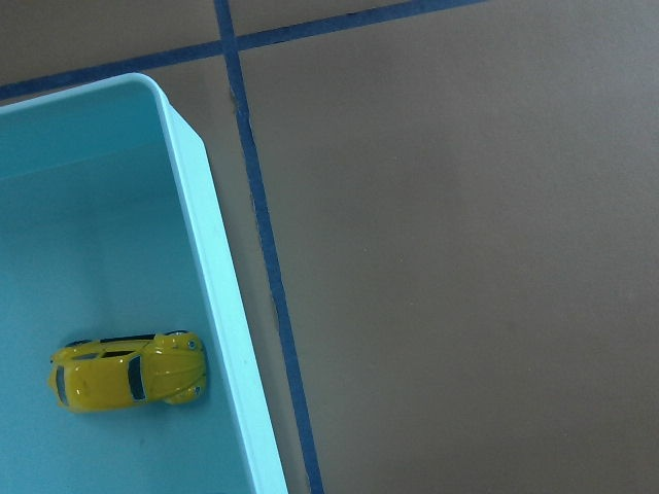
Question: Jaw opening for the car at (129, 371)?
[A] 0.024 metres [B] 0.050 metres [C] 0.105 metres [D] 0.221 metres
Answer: [B]

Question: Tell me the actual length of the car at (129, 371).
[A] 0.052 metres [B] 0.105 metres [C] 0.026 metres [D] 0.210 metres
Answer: [B]

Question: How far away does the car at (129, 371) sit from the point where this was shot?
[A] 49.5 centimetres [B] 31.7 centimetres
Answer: [B]

